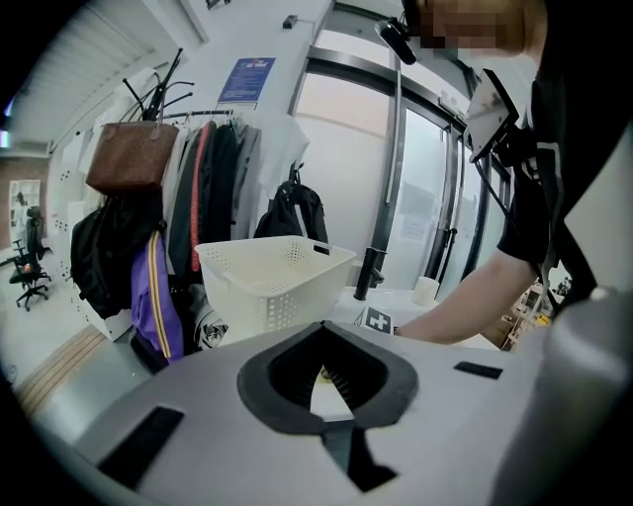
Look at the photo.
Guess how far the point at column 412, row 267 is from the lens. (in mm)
The distance from the camera to the point at column 412, row 267 is 1427 millimeters.
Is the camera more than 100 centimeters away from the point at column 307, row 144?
No
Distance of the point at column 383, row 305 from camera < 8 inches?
No
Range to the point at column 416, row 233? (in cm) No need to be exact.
The point at column 416, row 233 is at a depth of 134 centimeters.
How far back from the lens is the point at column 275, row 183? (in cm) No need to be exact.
The camera sees the point at column 275, row 183 at a depth of 65 centimeters.
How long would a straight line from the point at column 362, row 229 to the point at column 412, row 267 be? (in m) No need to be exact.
The point at column 362, row 229 and the point at column 412, row 267 are 0.73 meters apart.
